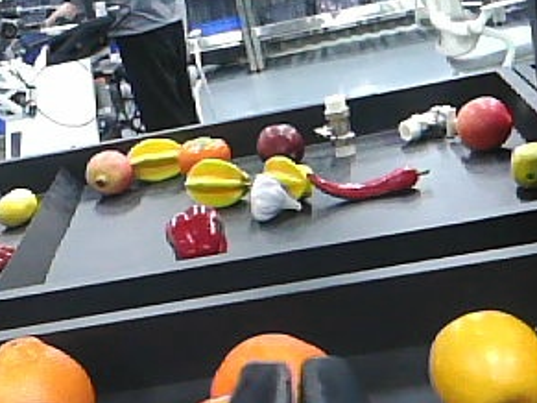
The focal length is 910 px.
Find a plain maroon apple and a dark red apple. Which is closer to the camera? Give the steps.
Plain maroon apple: pixel (482, 121), depth: about 132.1 cm
Dark red apple: pixel (281, 139), depth: about 146.6 cm
Compare the depths: 132.1 < 146.6
Answer: plain maroon apple
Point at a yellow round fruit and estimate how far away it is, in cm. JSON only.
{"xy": [489, 361], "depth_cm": 63.9}
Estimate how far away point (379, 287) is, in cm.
81.3
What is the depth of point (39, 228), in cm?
132.5
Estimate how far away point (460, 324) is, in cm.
66.9
